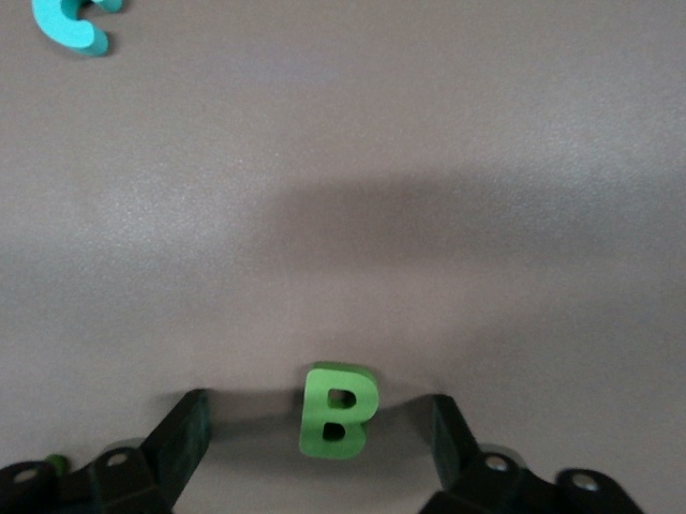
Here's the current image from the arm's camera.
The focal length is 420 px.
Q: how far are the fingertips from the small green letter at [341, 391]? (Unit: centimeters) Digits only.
2.8
